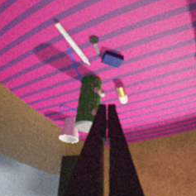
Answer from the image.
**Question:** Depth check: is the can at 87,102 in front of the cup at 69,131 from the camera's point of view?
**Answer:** yes

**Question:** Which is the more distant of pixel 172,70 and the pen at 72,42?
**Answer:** pixel 172,70

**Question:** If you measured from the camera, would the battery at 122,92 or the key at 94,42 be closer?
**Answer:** the key

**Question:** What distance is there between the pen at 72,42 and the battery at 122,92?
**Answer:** around 185 mm

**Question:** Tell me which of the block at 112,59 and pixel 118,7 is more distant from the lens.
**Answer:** the block at 112,59

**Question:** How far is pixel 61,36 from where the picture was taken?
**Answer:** around 359 mm

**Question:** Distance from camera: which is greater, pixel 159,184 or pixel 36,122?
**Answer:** pixel 36,122

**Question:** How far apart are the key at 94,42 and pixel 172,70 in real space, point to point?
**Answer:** around 201 mm

